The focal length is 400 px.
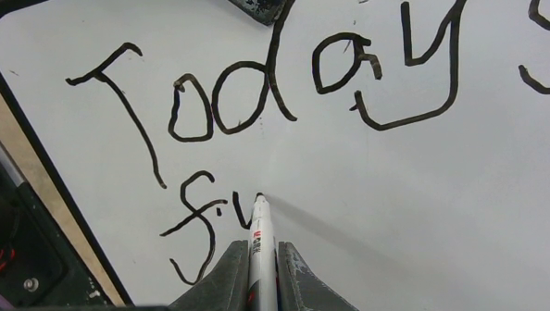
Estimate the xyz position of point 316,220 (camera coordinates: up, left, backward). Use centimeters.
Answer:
(-3.2, -2.0, -19.4)

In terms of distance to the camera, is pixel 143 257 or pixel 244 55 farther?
pixel 143 257

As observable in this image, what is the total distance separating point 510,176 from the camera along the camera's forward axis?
17.0 cm

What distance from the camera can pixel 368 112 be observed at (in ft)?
0.555

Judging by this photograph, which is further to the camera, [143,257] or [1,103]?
[1,103]

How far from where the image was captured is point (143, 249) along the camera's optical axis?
0.220 m

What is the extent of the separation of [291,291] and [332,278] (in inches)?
4.68

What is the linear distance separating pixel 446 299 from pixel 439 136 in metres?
0.088

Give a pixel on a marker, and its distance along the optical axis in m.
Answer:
(260, 233), 0.139 m

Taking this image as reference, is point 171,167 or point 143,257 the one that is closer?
point 171,167

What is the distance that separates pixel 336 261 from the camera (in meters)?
0.201

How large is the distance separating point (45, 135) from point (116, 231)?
61 mm

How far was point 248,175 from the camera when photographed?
7.49 inches

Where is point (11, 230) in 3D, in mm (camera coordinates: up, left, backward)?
(-77, 275, -407)

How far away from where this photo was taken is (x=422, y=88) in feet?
0.531

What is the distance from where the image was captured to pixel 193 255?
0.714 feet

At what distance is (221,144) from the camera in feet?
0.610

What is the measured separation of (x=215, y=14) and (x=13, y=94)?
106mm
